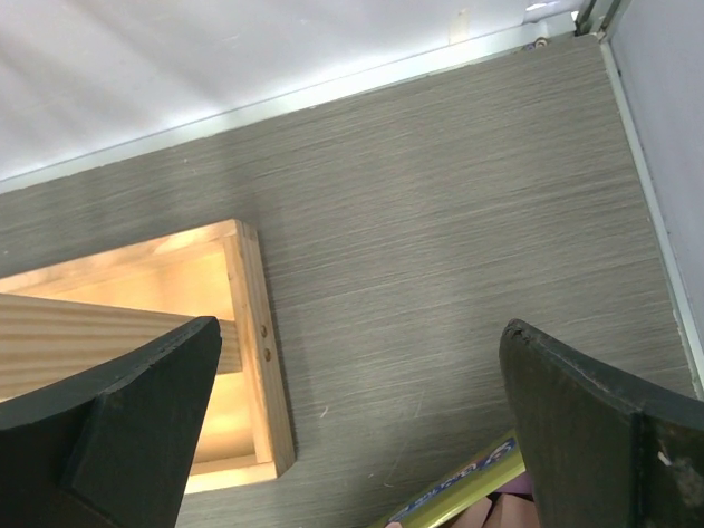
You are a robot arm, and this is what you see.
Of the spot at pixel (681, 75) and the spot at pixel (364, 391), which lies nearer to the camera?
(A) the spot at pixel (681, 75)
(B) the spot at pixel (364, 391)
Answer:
(A) the spot at pixel (681, 75)
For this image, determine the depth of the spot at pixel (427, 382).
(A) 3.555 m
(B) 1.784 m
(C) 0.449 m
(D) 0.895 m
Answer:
(C) 0.449 m
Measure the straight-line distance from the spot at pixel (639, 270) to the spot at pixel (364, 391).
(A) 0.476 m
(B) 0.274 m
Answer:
(B) 0.274 m
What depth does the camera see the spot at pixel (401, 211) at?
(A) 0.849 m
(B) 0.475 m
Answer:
(B) 0.475 m
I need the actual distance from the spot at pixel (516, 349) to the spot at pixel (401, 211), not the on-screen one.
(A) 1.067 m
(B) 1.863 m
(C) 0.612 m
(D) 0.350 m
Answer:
(D) 0.350 m
